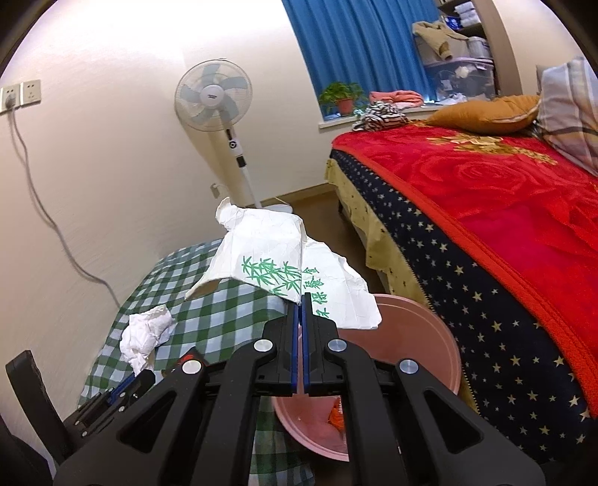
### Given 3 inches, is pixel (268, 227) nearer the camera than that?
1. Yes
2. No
2

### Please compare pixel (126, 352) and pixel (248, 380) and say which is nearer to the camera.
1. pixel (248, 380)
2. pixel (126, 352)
1

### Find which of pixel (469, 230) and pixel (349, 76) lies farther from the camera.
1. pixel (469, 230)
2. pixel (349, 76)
2

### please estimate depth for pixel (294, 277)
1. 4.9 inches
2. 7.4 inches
1

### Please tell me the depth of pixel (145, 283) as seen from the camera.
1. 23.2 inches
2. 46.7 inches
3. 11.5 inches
1

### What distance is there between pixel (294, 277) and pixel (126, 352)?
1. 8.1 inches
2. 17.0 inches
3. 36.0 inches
1

